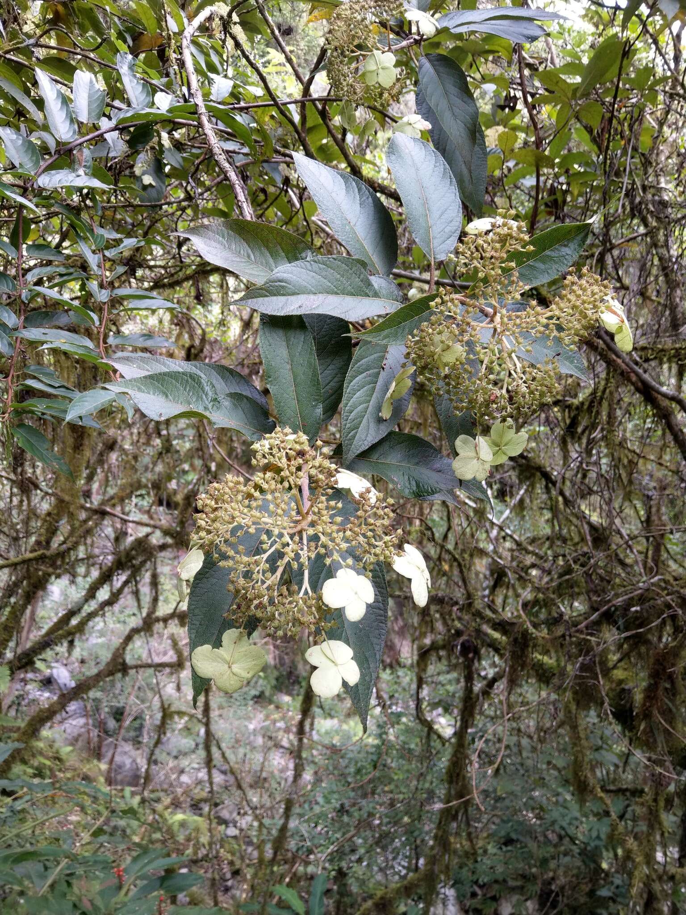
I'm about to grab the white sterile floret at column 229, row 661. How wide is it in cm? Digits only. 4.2
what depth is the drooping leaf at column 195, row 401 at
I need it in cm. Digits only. 43.4
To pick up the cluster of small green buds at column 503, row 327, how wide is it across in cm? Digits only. 10.9
